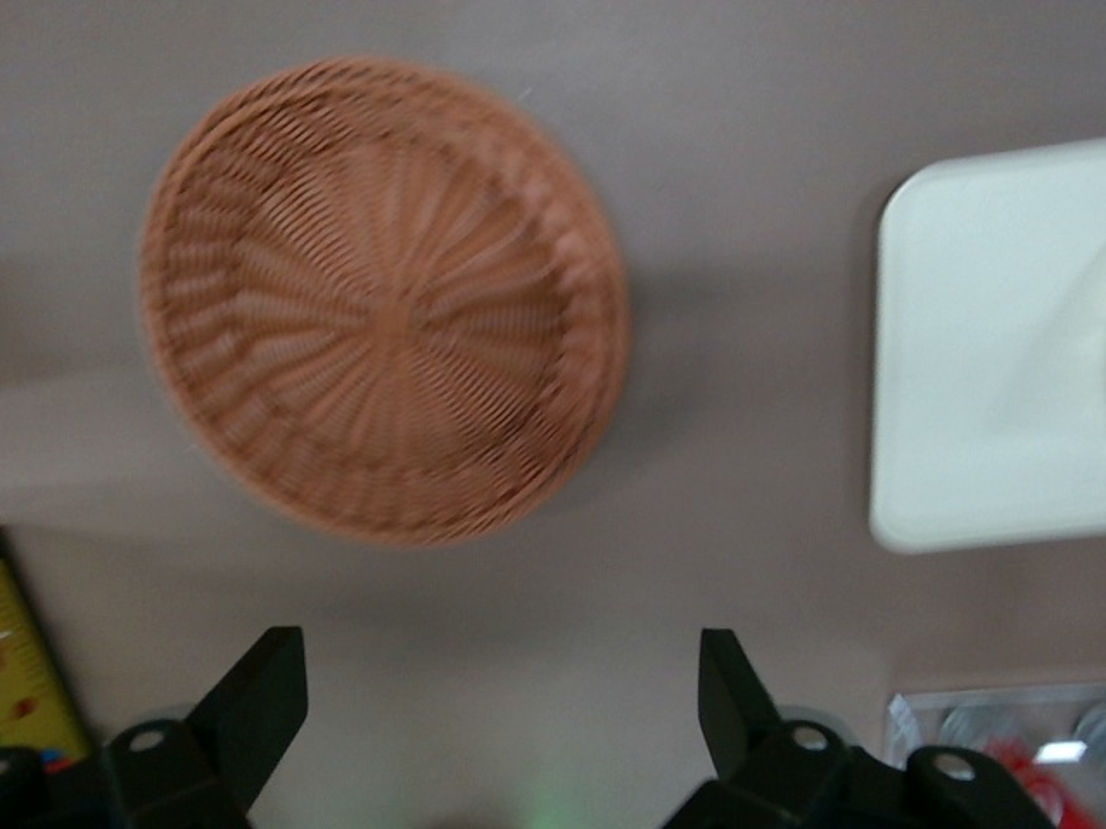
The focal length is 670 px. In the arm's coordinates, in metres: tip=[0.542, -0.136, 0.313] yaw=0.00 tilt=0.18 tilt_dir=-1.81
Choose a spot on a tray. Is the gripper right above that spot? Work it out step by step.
Tray: at (994, 346)
Where the gripper would land: (554, 355)
Gap right in the image ≈ 0.293 m
Gap up in the image ≈ 0.002 m
Image right, in the arm's axes = (cos(yaw), sin(yaw)) = (cos(0.00), sin(0.00)) = (1.000, 0.000)
Image up, in the arm's axes = (-sin(yaw), cos(yaw)) = (0.000, 1.000)
Move = gap right × image right + gap up × image up = 0.293 × (1.000, 0.000) + 0.002 × (0.000, 1.000) = (0.293, 0.002) m
New position = tip + move = (0.542, -0.136) + (0.293, 0.002) = (0.835, -0.134) m
Distance to move = √(0.293² + 0.002²) = 0.293 m
Lined up (within 0.02 m)? 0.293 ≥ 0.02, so no
